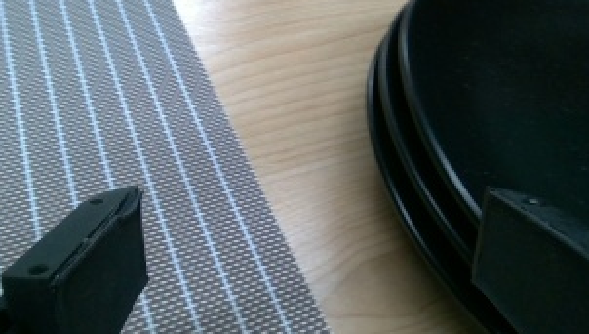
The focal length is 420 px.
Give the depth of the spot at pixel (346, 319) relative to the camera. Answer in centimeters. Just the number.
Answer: 14
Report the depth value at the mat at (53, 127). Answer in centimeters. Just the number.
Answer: 15
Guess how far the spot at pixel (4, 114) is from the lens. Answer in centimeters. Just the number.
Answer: 15
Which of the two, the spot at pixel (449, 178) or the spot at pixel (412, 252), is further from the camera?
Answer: spot at pixel (412, 252)
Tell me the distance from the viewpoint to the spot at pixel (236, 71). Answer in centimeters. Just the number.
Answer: 19
